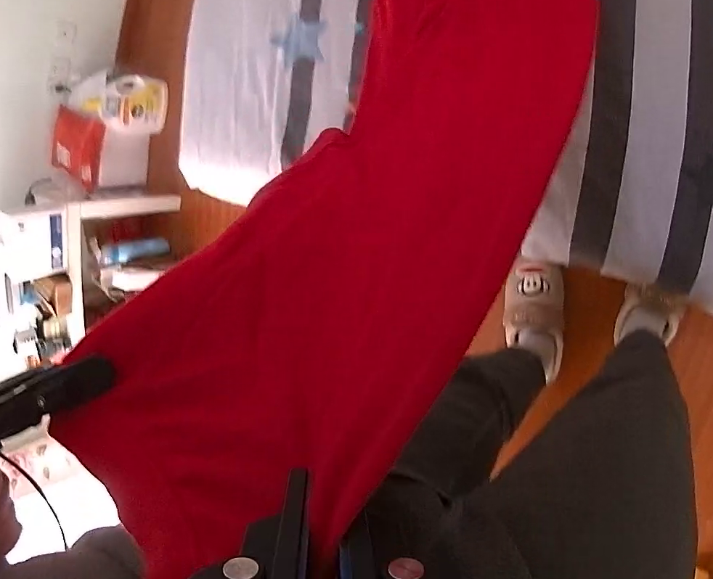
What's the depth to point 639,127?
13.0 inches.
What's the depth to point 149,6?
52.3 inches.
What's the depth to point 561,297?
28.2 inches.
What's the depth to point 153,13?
51.9 inches.
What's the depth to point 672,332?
23.5 inches.
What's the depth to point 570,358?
29.0 inches.
